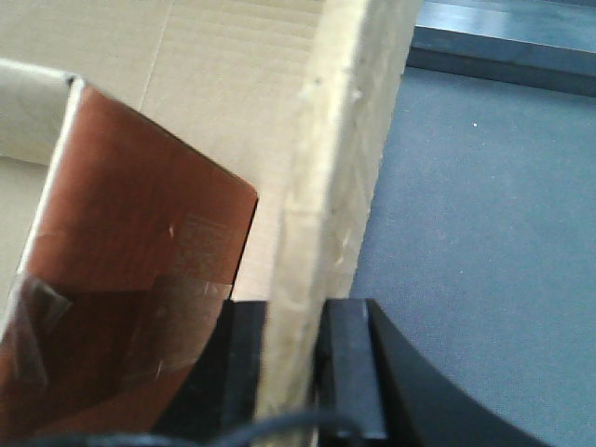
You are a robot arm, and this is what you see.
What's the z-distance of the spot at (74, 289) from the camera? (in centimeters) From the viewpoint of this photo, the spot at (74, 289) is 12.5cm away.
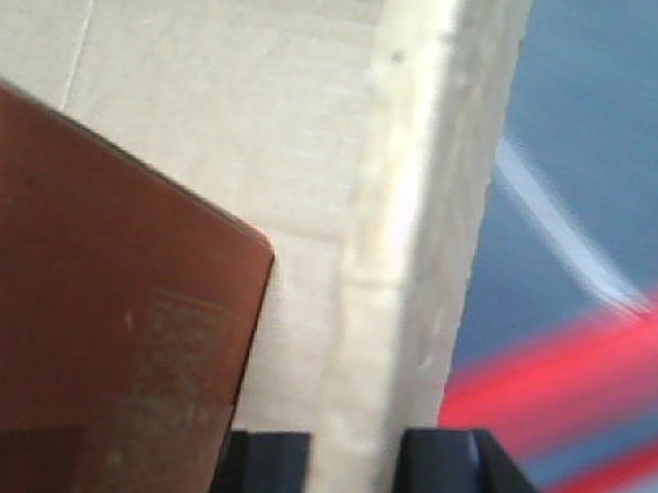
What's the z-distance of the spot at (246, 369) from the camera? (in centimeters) From the viewpoint of this photo, the spot at (246, 369) is 25.8cm away.
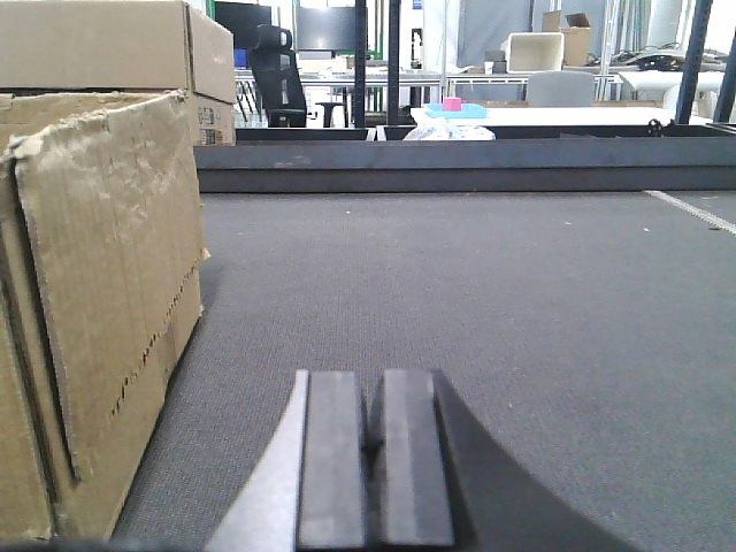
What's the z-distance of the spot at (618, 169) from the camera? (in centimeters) From the viewpoint of this photo, the spot at (618, 169) is 95.5cm away.
